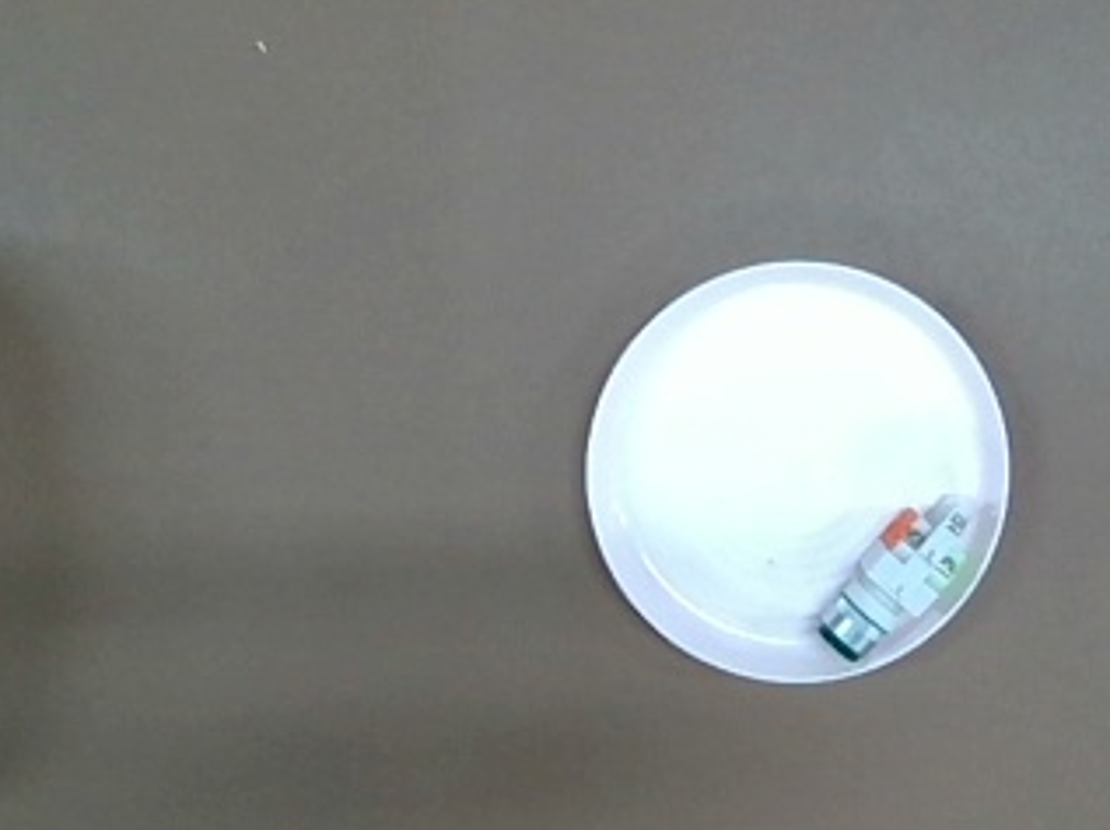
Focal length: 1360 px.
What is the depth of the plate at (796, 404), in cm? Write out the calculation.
Physical size ≈ 18.5 cm
Opposite edges: (586, 472), (1006, 472)
Apparent size = 1006 - 586 = 420 px
Distance = focal length × physical size / apparent size = 1360 × 18.5 / 420 = 59.9 cm
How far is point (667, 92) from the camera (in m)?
0.589
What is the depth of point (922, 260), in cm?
59.9
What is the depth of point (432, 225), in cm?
59.5
